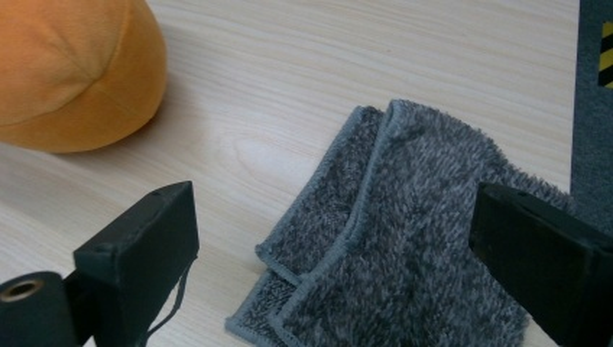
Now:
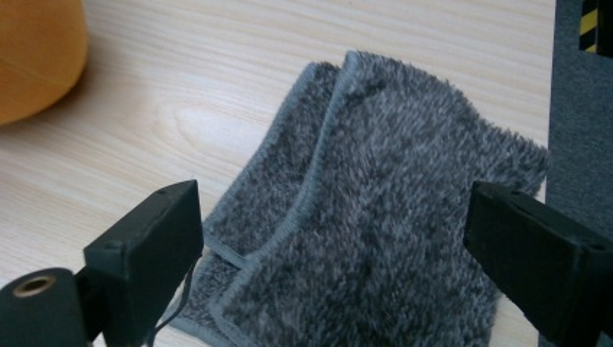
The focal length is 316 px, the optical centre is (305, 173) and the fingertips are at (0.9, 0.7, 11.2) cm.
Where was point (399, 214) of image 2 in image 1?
[439, 247]
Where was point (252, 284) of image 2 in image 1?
[308, 300]
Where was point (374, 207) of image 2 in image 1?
[416, 239]
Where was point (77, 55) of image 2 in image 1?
[159, 92]
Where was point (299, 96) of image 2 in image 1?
[348, 136]
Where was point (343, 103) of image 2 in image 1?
[388, 145]
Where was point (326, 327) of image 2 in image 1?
[375, 341]
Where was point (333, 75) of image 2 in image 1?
[377, 118]
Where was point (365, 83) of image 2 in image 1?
[407, 129]
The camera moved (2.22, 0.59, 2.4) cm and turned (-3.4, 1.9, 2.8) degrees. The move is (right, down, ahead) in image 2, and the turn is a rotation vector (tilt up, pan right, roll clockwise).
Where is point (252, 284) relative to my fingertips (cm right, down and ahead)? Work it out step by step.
Same point in image 1: (308, 300)
Lens distortion: small
Corrected for the turn = (308, 300) rotated by (3.4, -1.9, -2.8) degrees = (303, 279)
Parallax in x = 303 - 252 = 51 px
Pixels from centre = 303 - 305 = -2 px
Depth = (focal length × move right - pixels from centre × move ahead) / parallax = (316 × 2.22 - (-2) × 2.4) / 51 = (701.52 - (-4.8)) / 51 = 706.32 / 51 = 13.8 cm
Right of the camera = (x - centre x) × depth / focal length = (252 - 305) × 13.8 / 316 = -2.3 cm
Down from the camera = (y - centre y) × depth / focal length = (284 - 173) × 13.8 / 316 = 4.8 cm
From the fingertips = (right, down, depth) - fingertips = (-2.3, 4.8, 13.8) - (0.9, 0.7, 11.2) = (-3.2, 4.1, 2.6) cm
Between the fingers? no
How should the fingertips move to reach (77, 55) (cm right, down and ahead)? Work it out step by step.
Same point in image 1: (159, 92)
Lens distortion: small
Corrected for the turn = (159, 92) rotated by (3.4, -1.9, -2.8) degrees = (139, 78)
Parallax in x = 139 - 77 = 62 px
Pixels from centre = 139 - 305 = -166 px
Depth = (focal length × move right - pixels from centre × move ahead) / parallax = (316 × 2.22 - (-166) × 2.4) / 62 = (701.52 - (-398.4)) / 62 = 1099.92 / 62 = 17.7 cm
Right of the camera ≈ -13.0 cm
Down from the camera ≈ -6.7 cm
From the fingertips = (right, down, depth) - fingertips = (-13.0, -6.7, 17.7) - (0.9, 0.7, 11.2) = (-13.9, -7.4, 6.5) cm
Between the fingers? no
